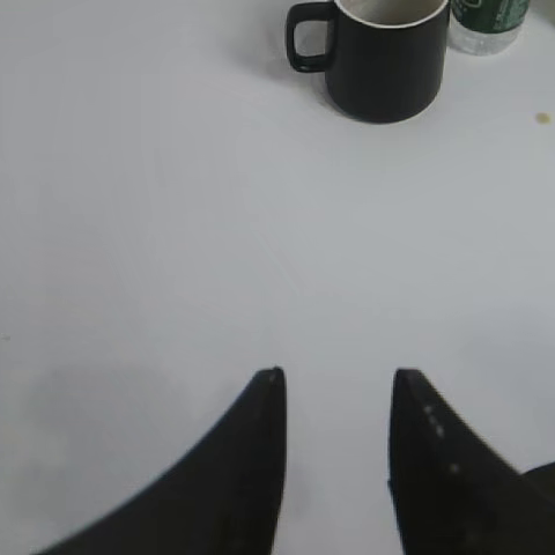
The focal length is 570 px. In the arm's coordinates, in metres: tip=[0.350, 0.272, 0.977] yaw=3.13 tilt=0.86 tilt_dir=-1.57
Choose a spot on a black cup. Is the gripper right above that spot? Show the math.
Black cup: at (377, 52)
Going straight down, the gripper lands at: (335, 508)
Offset right in the image ≈ 0.027 m
Offset up in the image ≈ 0.273 m
Image right, in the arm's axes = (cos(yaw), sin(yaw)) = (cos(3.13), sin(3.13)) = (-1.000, 0.012)
Image up, in the arm's axes = (-sin(yaw), cos(yaw)) = (-0.012, -1.000)
Move = offset right * image right + offset up * image up = 0.027 * (-1.000, 0.012) + 0.273 * (-0.012, -1.000) = (-0.030, -0.273) m
Target = tip + move = (0.350, 0.272) + (-0.030, -0.273) = (0.320, -0.001) m
Distance to move = sqrt((-0.030)^2 + (-0.273)^2) = 0.275 m
Lined up (within 0.02 m)? 0.275 >= 0.02, so no
